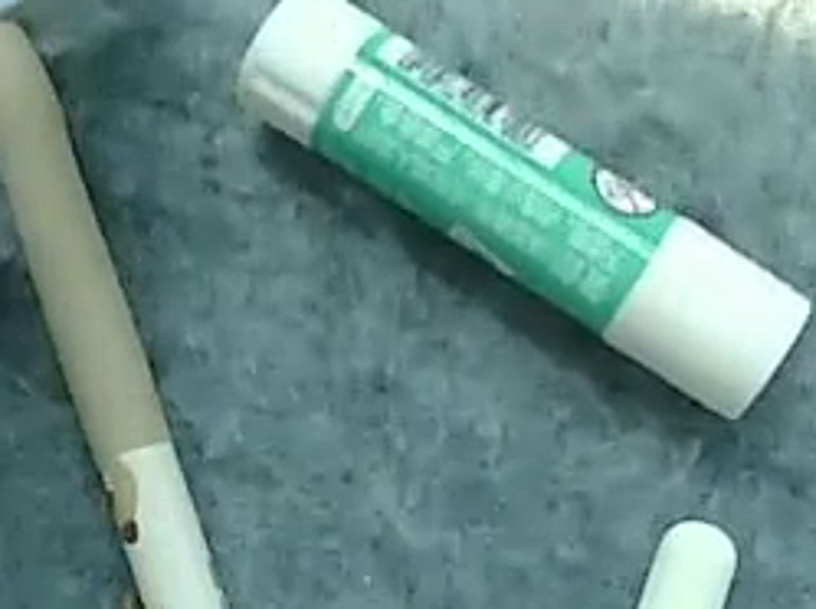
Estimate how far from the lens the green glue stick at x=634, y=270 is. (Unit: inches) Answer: 7.5in.
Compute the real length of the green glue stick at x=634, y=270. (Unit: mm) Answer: 80mm.
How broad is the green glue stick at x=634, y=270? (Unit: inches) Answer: 0.7in.
